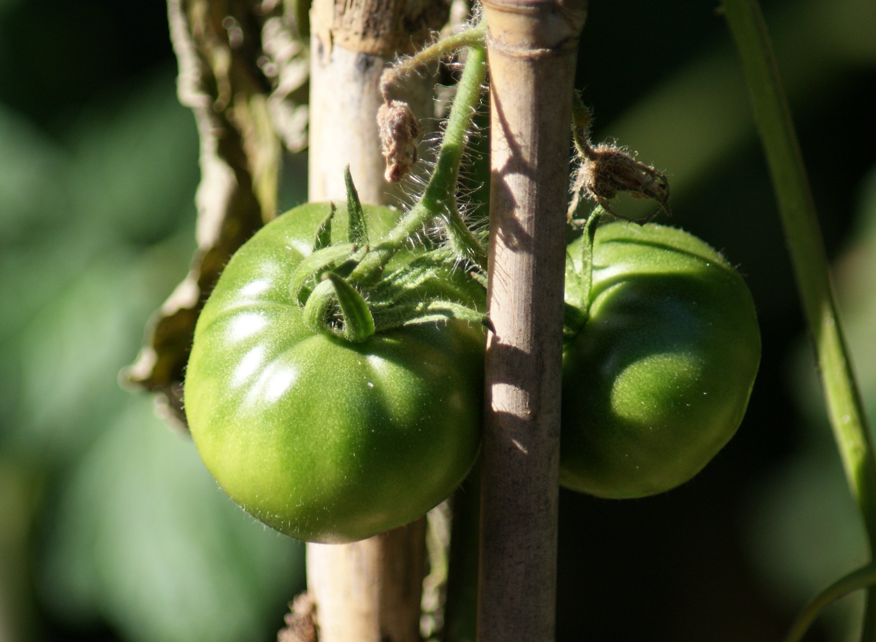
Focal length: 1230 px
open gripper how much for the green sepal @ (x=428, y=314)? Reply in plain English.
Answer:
The green sepal @ (x=428, y=314) has a width of 0.4 centimeters.
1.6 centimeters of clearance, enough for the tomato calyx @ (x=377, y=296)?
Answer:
no
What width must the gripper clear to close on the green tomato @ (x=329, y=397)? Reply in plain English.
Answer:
The green tomato @ (x=329, y=397) is roughly 6.3 centimeters across.
